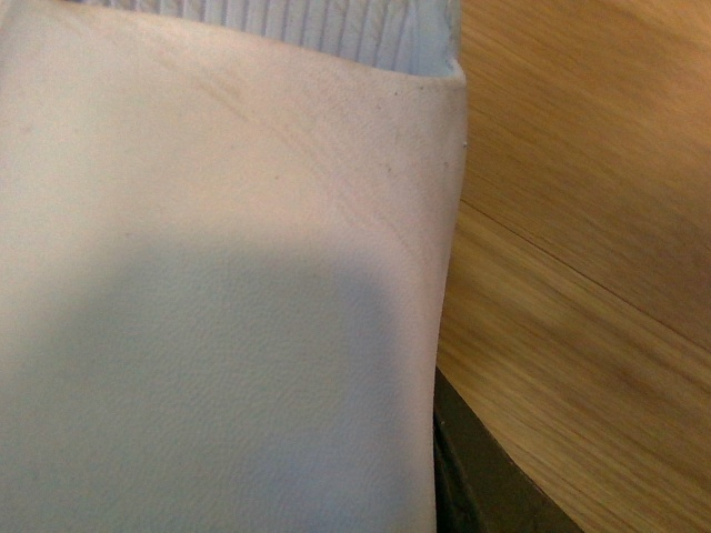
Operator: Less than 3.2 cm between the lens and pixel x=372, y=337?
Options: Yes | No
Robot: No
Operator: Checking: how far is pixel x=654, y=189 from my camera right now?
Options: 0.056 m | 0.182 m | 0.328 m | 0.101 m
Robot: 0.182 m
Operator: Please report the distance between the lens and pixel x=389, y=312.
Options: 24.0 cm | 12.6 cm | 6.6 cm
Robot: 6.6 cm
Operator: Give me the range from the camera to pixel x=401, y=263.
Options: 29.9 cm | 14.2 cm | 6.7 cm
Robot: 6.7 cm
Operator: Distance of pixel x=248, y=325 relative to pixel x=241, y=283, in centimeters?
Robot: 0.6 cm
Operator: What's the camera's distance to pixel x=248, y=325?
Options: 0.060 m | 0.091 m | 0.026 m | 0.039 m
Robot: 0.060 m
